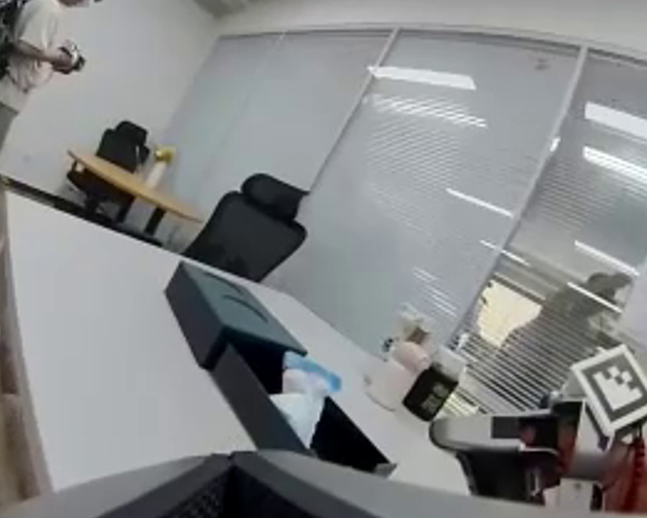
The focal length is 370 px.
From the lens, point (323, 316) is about 75.9 in away.
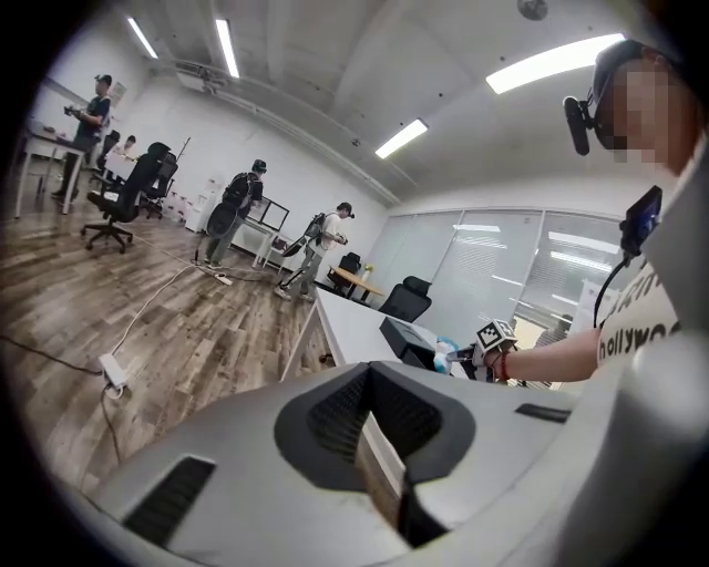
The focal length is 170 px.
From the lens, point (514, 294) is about 49.3 in away.
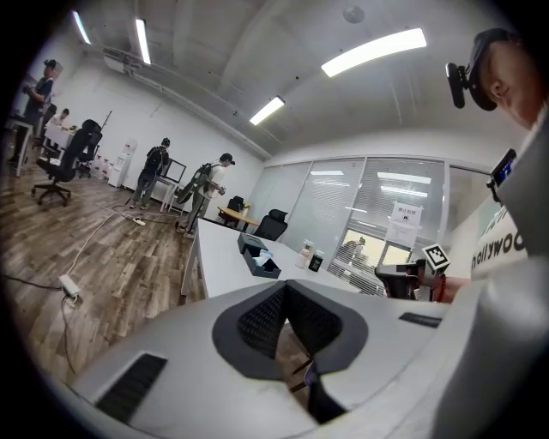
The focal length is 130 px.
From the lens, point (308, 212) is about 86.5 in away.
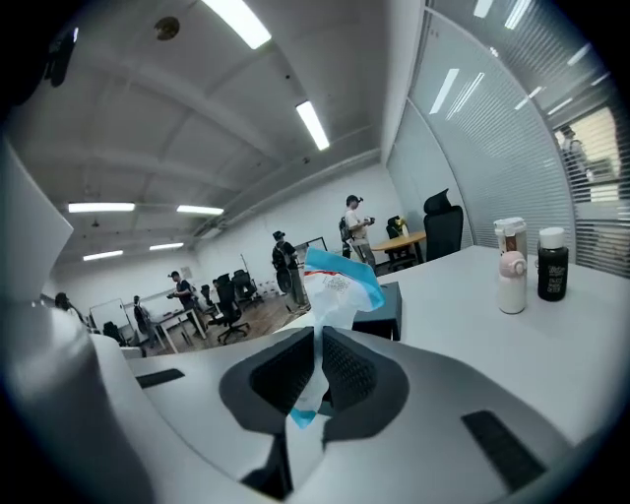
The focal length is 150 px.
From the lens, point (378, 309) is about 15.0 in away.
